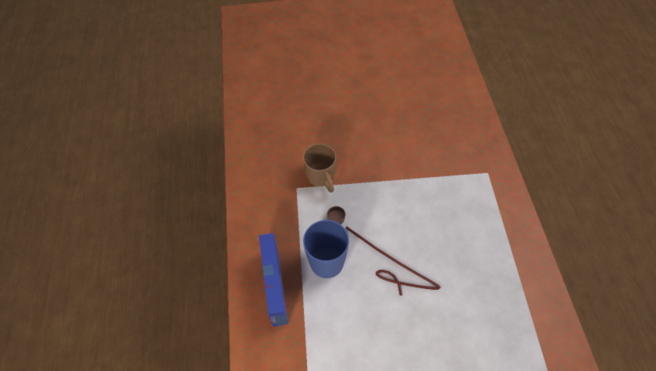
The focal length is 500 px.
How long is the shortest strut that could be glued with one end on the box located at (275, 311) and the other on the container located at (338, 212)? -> approx. 13 centimetres
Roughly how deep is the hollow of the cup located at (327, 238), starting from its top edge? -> approx. 11 centimetres
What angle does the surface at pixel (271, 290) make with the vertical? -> approx. 90°
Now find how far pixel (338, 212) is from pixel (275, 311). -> approx. 28 centimetres
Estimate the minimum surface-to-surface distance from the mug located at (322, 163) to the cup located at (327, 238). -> approx. 11 centimetres
